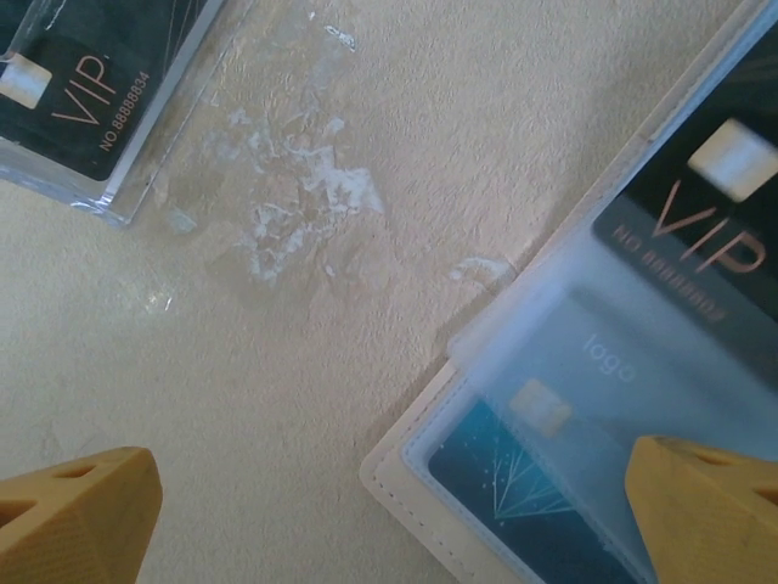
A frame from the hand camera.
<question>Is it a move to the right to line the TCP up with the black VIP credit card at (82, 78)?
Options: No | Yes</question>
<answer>No</answer>
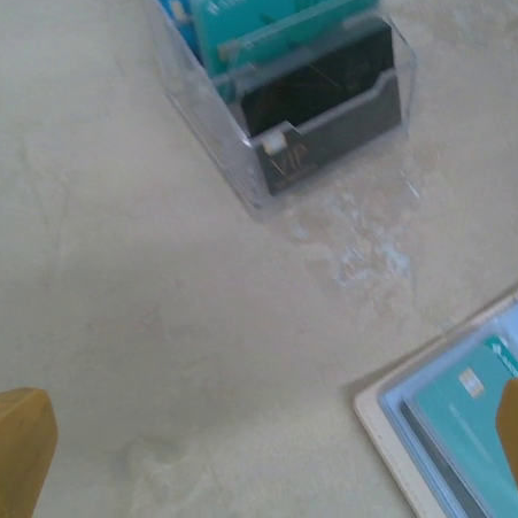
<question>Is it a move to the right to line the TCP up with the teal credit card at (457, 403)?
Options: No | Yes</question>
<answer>Yes</answer>
